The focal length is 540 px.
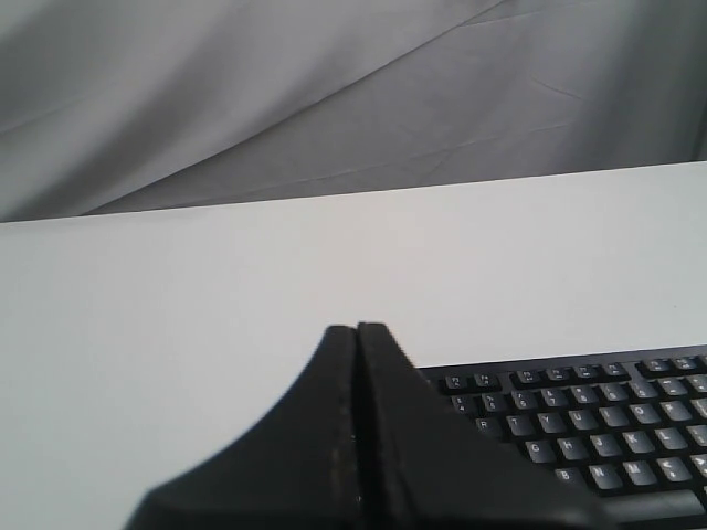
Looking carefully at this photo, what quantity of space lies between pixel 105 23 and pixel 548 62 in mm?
764

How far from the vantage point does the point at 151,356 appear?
42.0cm

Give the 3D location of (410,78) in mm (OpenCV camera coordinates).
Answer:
(109, -298, 1005)

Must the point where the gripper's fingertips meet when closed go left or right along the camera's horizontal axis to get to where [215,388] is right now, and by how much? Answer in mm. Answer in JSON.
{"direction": "left", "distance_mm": 98}

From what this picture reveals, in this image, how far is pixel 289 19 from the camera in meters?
0.90

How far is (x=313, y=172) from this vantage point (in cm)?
105.8

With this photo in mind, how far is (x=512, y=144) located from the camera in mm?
1103

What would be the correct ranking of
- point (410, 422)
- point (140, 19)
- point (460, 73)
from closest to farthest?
point (410, 422) < point (140, 19) < point (460, 73)

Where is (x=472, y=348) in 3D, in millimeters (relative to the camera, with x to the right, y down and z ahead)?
(91, 81, 410)

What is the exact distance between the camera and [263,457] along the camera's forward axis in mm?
64

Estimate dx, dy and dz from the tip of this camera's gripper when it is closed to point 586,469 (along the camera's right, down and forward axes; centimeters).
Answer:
(12.6, 9.3, 17.9)

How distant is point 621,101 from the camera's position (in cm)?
106.2

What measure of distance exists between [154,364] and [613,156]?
102.2 centimetres

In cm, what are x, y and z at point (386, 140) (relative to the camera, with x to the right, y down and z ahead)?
(6.7, -19.4, 105.4)

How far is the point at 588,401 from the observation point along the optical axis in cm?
33.4

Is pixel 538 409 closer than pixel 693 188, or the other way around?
pixel 538 409

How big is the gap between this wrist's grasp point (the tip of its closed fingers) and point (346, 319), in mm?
324

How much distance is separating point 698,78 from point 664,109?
77 mm

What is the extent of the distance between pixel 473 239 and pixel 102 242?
381mm

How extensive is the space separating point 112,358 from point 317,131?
68.3 cm

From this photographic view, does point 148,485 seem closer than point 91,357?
Yes

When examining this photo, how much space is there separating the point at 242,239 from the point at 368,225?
0.431 feet

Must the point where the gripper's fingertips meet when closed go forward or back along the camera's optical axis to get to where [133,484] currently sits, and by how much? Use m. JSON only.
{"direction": "forward", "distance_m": 0.203}

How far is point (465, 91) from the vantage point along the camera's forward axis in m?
1.03

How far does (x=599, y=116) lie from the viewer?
1.08 meters

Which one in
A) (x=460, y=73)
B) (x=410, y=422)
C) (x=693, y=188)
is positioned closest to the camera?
(x=410, y=422)

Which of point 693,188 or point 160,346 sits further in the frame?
point 693,188
